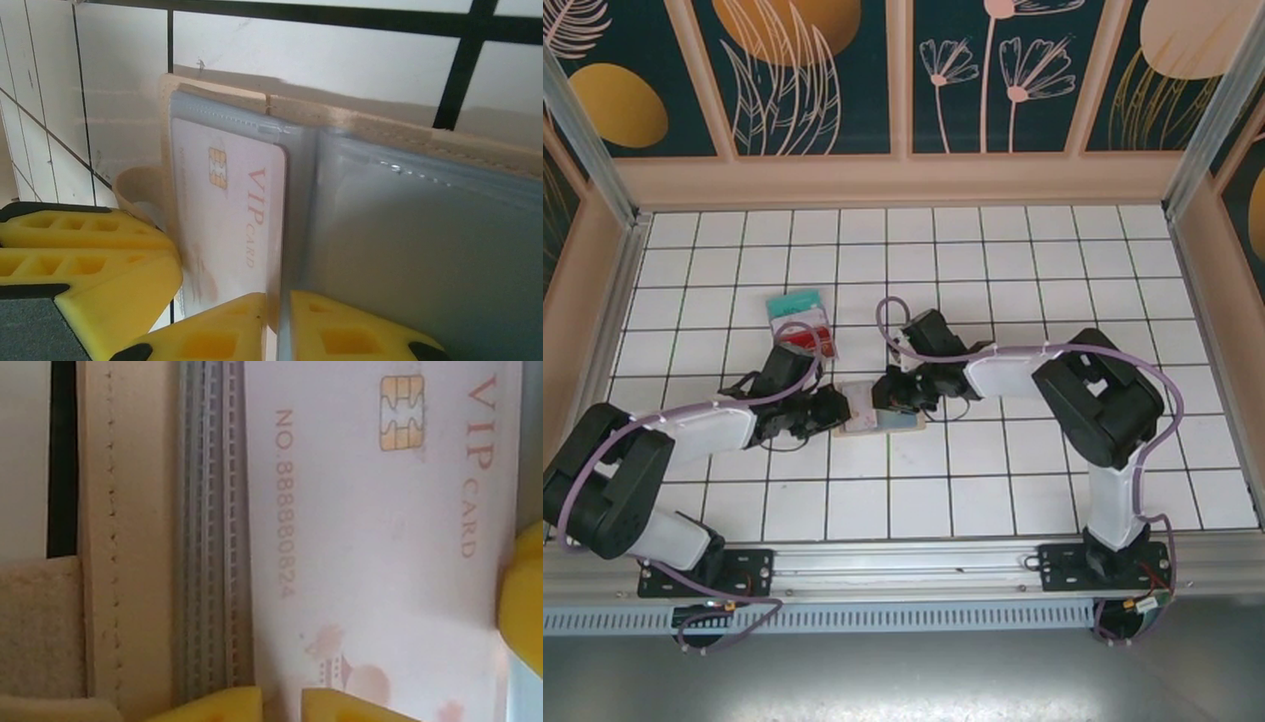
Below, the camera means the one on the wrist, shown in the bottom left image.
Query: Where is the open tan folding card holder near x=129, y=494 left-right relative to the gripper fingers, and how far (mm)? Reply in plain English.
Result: The left/right gap between the gripper fingers and the open tan folding card holder near x=129, y=494 measures 20 mm left.
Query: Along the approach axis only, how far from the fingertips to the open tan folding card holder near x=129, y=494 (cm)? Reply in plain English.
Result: The open tan folding card holder near x=129, y=494 lies ahead of the gripper tips, along the gripper axis, by 0.6 cm.
